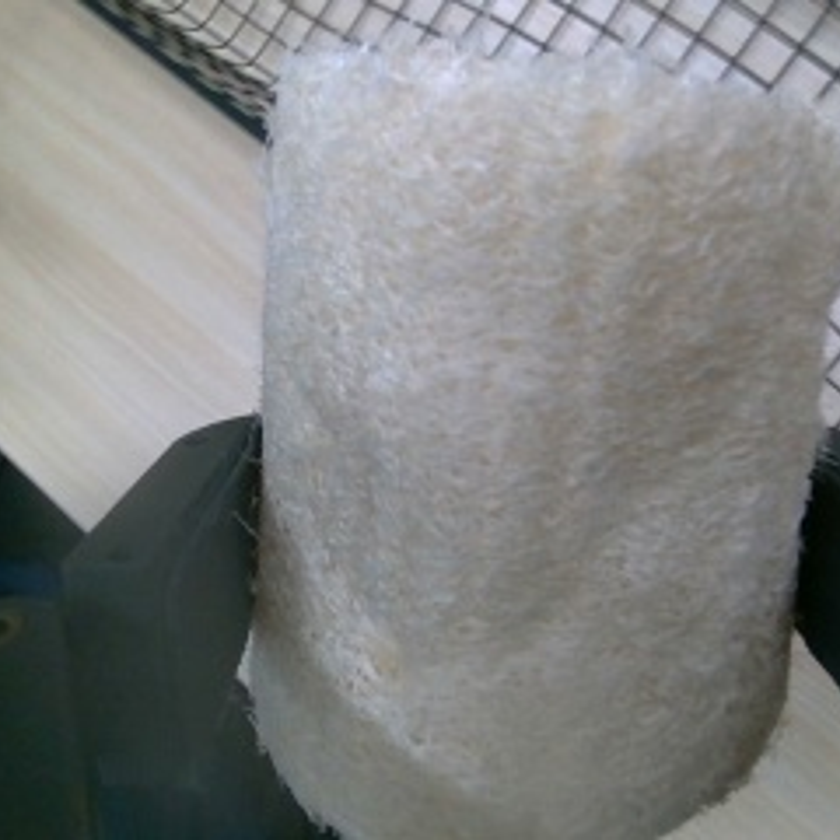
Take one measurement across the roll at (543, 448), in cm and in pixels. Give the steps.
True size ≈ 5.6 cm
Opposite edges: (264, 435), (813, 462)
Size in the image = √((813 − 264)² + (462 − 435)²) = 550 px
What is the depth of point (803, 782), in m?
0.24
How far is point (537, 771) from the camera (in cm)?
7.5
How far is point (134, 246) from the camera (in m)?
0.30
